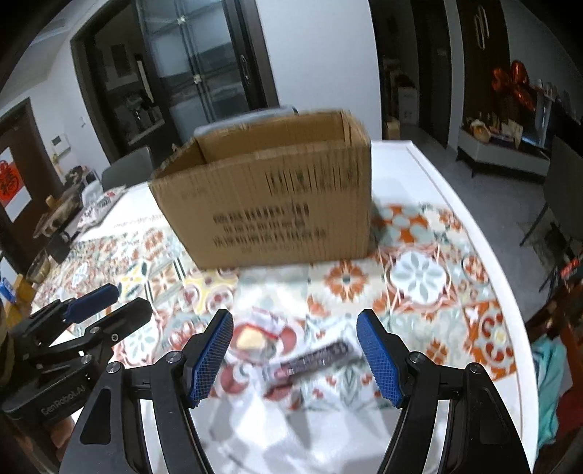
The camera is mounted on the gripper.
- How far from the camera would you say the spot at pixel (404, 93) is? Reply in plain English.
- The spot at pixel (404, 93) sits about 234.1 cm away.
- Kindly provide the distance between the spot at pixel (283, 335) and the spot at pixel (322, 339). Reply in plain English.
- It comes to 4.1 cm.
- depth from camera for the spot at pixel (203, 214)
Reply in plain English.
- That's 22.7 cm.
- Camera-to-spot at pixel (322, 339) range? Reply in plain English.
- It's 21.6 cm away.
